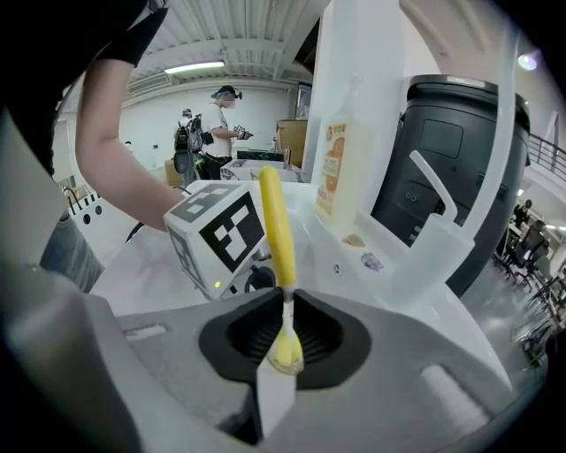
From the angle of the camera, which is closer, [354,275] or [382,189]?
[354,275]

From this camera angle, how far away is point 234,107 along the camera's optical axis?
8.484 ft

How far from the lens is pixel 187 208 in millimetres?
95

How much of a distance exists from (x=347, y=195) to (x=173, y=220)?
27.1cm

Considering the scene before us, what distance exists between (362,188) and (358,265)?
0.157 m

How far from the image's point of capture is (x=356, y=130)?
0.187m

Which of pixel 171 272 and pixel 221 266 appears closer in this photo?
pixel 221 266

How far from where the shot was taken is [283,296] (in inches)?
3.96

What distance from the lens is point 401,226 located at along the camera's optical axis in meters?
0.460

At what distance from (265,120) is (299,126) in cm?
215.2

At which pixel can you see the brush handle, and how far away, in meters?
[275,229], 0.100 meters

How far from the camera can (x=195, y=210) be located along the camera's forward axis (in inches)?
3.55

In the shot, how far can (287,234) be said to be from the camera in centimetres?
10.2

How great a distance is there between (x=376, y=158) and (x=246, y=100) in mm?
3709

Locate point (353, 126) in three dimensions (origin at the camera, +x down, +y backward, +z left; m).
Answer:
(-0.164, -0.186, -0.116)

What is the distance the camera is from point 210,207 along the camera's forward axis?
0.087m

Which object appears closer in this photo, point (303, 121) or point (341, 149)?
point (341, 149)

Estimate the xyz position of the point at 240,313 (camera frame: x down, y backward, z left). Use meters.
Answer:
(0.051, -0.065, 0.025)
